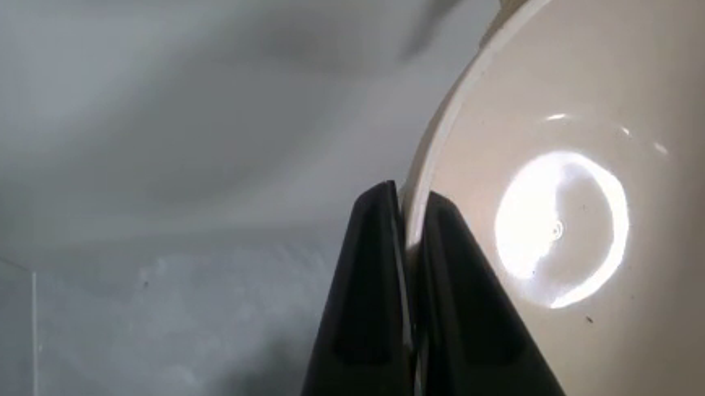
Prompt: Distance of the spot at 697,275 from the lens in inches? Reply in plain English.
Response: The depth of the spot at 697,275 is 6.0 in.

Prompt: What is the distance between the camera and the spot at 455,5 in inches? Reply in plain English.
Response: In camera coordinates, the spot at 455,5 has a depth of 9.0 in.

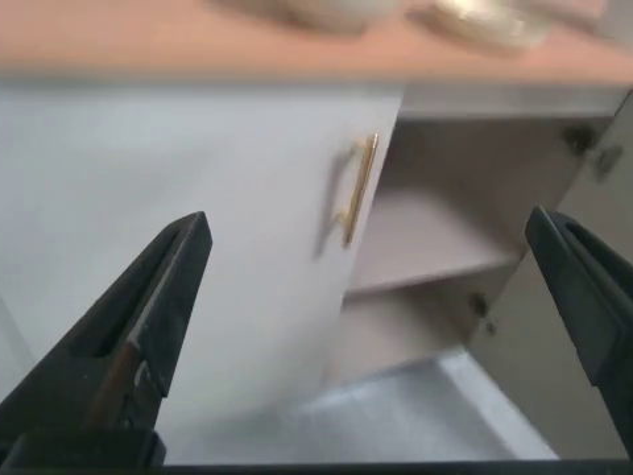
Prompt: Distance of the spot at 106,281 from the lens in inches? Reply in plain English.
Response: The depth of the spot at 106,281 is 16.8 in.

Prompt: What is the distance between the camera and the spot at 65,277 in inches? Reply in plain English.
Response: In camera coordinates, the spot at 65,277 has a depth of 15.9 in.

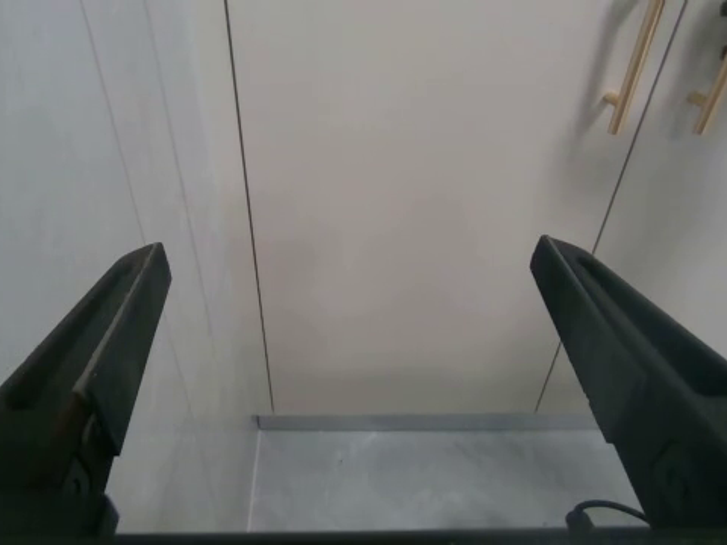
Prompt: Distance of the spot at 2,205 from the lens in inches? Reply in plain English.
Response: The depth of the spot at 2,205 is 6.5 in.

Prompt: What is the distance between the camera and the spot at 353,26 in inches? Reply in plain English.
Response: In camera coordinates, the spot at 353,26 has a depth of 16.3 in.

